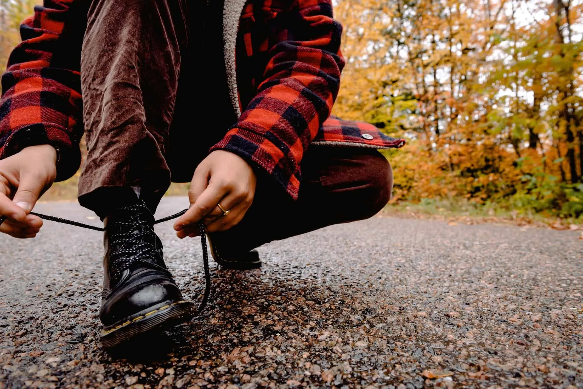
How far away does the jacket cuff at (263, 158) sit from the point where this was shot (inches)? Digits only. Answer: 21.1
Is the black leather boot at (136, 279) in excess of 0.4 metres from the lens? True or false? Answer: true
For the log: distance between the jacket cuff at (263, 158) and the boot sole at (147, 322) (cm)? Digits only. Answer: 24.5
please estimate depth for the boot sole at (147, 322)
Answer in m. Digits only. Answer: 0.456
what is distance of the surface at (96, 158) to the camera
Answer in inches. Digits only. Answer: 20.0
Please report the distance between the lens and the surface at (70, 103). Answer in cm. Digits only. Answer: 62.7
